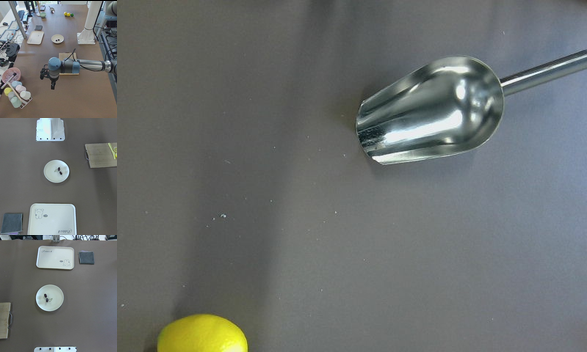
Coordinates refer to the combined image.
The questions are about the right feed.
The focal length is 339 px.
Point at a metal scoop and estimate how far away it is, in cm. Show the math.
Location: (432, 121)
Edge pixels: (464, 57), (482, 143)
Span in the image = √((482 - 464)² + (143 - 57)²) = 88 px
True span ≈ 8.9 cm
Distance from the camera = focal length · true span / span in the image = 339 · 8.9 / 88 = 34.3 cm
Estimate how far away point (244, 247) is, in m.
0.36
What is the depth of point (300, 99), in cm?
36.5
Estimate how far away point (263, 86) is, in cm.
36.2
